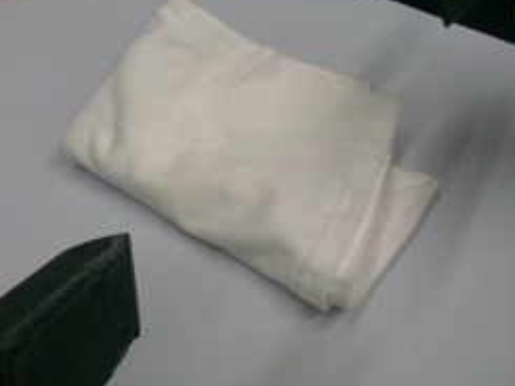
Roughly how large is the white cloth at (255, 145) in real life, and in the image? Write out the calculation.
Real span ≈ 19.9 cm
Endpoints: (116, 64), (409, 234)
Span in the image = √((409 − 116)² + (234 − 64)²) = 339 px
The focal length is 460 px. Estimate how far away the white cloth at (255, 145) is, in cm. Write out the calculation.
Distance from the camera = focal length × real span / span in the image = 460 × 19.9 / 339 = 27.0 cm
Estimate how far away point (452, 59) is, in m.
0.407
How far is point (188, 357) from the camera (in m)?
0.207
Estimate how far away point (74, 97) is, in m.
0.304
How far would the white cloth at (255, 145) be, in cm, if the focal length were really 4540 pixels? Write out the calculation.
Distance from the camera = focal length × real span / span in the image = 4540 × 19.9 / 339 = 266.5 cm
